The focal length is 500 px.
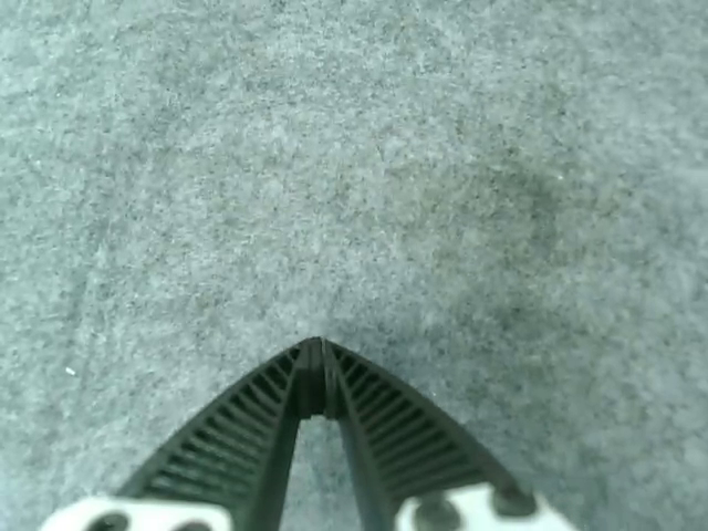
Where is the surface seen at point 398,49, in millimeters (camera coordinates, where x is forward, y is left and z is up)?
(179, -17, 78)

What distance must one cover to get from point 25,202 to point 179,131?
55mm

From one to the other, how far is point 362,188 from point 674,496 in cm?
12.6

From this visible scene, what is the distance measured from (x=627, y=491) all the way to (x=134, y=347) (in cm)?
14.7

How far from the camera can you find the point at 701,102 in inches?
6.67

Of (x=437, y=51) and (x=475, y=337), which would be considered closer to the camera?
(x=475, y=337)

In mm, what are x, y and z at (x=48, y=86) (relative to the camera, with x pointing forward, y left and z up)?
(178, 108, 64)

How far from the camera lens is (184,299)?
0.155m

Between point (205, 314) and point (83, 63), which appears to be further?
point (83, 63)

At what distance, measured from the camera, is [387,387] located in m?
0.110

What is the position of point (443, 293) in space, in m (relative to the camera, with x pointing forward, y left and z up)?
(0.154, -0.028, -0.008)

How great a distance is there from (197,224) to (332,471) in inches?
3.42

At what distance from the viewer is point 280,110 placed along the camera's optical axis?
173 millimetres

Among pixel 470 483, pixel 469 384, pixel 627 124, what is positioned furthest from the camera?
pixel 627 124

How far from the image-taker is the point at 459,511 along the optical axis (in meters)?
0.074

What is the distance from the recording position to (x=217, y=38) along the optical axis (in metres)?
0.182

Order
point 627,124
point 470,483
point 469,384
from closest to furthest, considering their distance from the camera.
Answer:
point 470,483, point 469,384, point 627,124

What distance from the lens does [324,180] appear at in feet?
0.541

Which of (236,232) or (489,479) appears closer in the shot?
(489,479)

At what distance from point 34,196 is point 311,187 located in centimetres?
9.2

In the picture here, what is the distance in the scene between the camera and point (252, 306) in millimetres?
154

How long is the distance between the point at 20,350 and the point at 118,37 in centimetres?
11.4

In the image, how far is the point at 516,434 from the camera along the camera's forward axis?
0.142 metres
